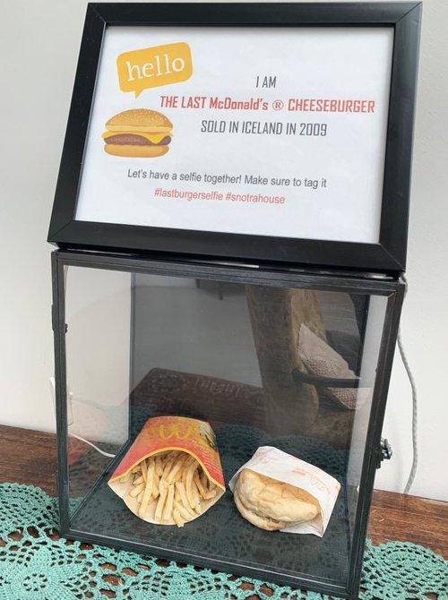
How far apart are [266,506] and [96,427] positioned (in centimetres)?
27

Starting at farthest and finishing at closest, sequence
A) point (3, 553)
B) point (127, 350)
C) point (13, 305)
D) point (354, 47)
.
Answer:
point (13, 305), point (127, 350), point (3, 553), point (354, 47)

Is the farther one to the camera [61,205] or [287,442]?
[287,442]

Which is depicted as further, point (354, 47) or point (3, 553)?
point (3, 553)

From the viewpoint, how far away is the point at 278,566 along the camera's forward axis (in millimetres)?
652

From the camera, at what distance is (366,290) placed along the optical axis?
53 cm

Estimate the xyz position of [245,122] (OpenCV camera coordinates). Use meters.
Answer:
(0.02, -0.20, 0.56)

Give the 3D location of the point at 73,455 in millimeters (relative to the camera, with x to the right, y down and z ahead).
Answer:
(-207, 214, 700)

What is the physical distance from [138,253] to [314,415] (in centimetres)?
32

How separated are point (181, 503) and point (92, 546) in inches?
5.2

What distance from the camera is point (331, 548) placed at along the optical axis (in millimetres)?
663

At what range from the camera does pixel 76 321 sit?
2.18 ft

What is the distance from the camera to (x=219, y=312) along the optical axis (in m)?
0.72

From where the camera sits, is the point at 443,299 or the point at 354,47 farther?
the point at 443,299

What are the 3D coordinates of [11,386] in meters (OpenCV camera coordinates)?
(-0.43, 0.17, 1.02)

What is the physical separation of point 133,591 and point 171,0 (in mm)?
859

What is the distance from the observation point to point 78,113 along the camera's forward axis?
1.96 ft

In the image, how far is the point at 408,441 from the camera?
2.88 feet

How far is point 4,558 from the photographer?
0.67 m

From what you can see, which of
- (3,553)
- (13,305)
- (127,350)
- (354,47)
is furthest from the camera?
(13,305)

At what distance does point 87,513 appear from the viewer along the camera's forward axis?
72cm

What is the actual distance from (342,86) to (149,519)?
1.98 feet

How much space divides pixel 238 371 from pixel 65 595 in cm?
36
